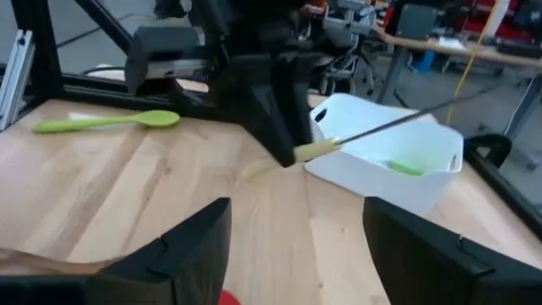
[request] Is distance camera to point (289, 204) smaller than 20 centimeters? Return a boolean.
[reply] False
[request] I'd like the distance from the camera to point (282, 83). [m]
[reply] Approx. 0.239 meters
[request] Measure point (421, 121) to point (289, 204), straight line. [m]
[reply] Approx. 0.243 meters
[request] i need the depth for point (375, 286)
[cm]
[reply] Approx. 31.6 centimeters
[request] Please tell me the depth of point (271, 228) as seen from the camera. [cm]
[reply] Approx. 36.0 centimeters
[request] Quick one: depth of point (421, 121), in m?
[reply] Approx. 0.483 meters
